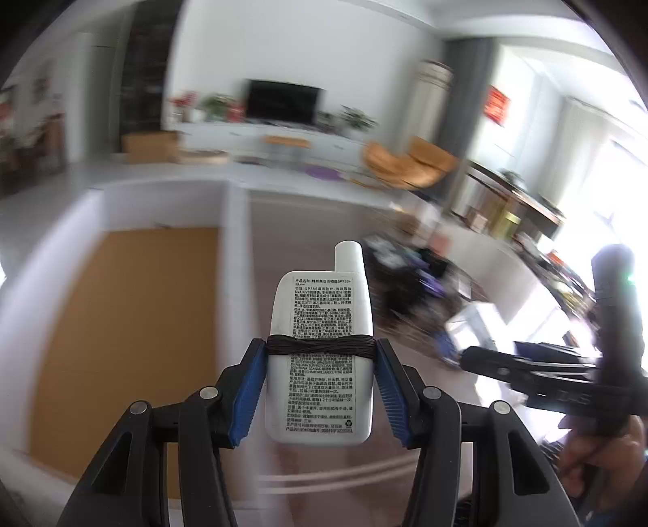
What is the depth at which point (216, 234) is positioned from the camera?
44.4 cm

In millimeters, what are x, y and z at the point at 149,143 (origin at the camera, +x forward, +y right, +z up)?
(1977, -1868, 1522)

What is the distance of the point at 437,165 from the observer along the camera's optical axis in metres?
2.10

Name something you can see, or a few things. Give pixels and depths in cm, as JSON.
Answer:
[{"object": "brown table", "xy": [308, 227], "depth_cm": 54.9}, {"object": "TV cabinet", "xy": [243, 138], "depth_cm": 247.0}, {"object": "white sunscreen bottle", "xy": [320, 392], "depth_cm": 10.0}]

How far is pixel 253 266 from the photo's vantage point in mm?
414

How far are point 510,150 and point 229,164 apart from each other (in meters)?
3.39

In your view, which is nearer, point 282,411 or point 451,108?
point 282,411

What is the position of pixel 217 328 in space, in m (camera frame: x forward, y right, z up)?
(0.297, -0.129, -0.061)

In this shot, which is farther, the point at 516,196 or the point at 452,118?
the point at 452,118

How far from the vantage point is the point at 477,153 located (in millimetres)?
2140

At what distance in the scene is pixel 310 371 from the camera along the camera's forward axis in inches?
4.10

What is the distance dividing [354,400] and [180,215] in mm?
431

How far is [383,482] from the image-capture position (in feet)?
0.64

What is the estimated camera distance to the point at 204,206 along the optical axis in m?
0.40

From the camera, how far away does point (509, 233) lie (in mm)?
2042

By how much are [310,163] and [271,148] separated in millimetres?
506

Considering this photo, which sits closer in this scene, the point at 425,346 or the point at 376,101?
the point at 425,346

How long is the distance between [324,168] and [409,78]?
1.74m
